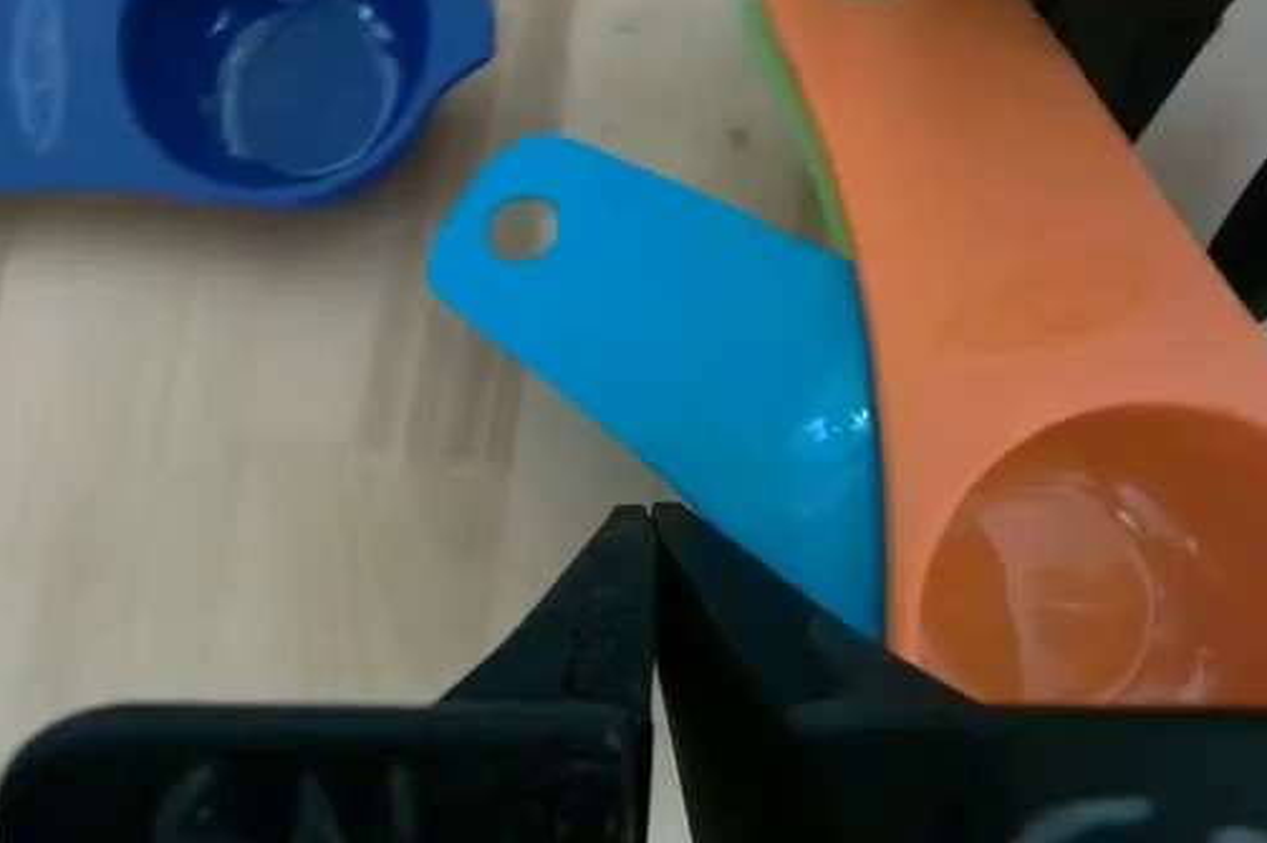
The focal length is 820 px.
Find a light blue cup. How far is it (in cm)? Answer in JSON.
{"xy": [680, 314], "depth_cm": 10.2}
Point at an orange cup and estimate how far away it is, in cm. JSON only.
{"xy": [1129, 490], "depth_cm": 9.9}
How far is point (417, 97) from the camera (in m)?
0.124
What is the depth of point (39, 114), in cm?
12.5
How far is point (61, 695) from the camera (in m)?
0.136
